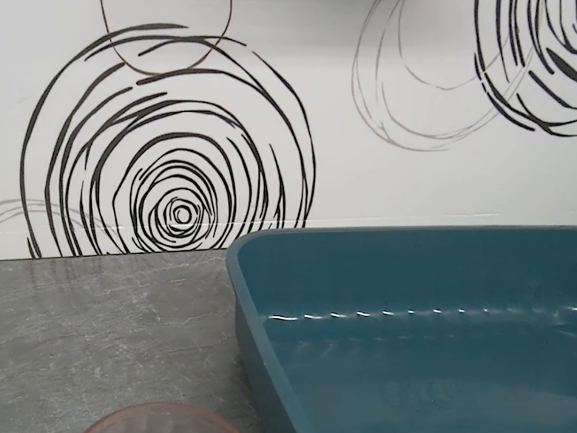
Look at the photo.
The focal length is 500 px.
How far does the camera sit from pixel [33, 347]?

0.323 m

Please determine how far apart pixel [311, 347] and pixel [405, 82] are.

0.324 m

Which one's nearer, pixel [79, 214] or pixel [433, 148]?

pixel [79, 214]

